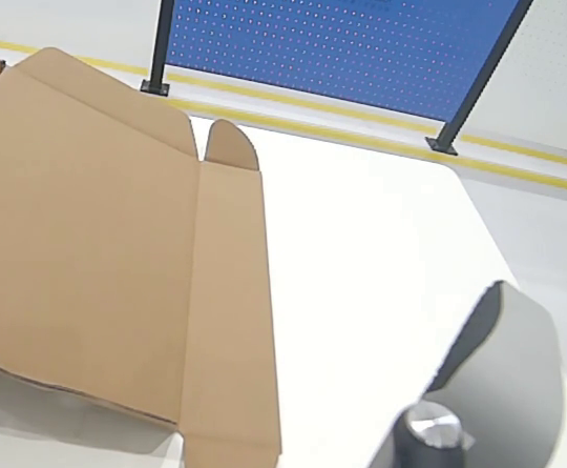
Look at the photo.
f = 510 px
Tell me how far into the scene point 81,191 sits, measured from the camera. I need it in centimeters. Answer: approx. 38 cm
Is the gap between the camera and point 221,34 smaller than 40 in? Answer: no
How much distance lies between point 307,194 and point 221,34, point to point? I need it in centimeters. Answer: approx. 210 cm
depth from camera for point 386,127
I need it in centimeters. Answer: approx. 283 cm
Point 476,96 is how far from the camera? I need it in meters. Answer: approx. 2.70 m
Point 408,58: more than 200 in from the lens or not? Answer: no
